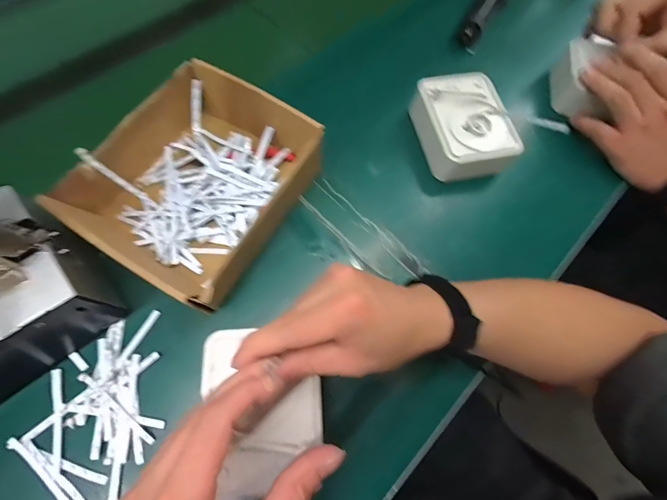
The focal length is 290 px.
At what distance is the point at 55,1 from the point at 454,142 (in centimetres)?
64.1

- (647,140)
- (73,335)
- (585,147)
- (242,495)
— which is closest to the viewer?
(242,495)

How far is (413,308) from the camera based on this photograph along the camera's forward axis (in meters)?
0.211

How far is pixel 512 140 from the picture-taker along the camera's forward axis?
13.69 inches

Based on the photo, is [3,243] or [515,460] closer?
[3,243]

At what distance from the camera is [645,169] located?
372mm

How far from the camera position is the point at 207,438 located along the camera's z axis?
14.1 centimetres

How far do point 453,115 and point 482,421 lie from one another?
40.9cm

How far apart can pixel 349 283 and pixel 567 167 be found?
38.8 centimetres

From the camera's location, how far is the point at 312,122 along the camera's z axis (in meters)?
0.302

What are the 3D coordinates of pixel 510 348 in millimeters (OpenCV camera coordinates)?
(163, 91, 271)

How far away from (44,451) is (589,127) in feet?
2.266

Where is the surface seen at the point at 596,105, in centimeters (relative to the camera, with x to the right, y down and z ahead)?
(33.3, -18.3, 37.6)

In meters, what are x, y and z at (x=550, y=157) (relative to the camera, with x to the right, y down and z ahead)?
(0.294, -0.125, 0.401)

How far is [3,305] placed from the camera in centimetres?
21.4

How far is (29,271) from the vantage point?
0.224m

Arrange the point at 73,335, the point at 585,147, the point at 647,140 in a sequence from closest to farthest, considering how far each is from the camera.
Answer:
the point at 73,335 < the point at 647,140 < the point at 585,147

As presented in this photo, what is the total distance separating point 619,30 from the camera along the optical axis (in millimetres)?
375

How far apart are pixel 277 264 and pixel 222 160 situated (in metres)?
0.135

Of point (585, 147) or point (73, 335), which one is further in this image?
point (585, 147)

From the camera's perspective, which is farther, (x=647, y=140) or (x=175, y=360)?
(x=647, y=140)

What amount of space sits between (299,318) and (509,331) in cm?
20.7

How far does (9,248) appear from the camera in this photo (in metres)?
0.221
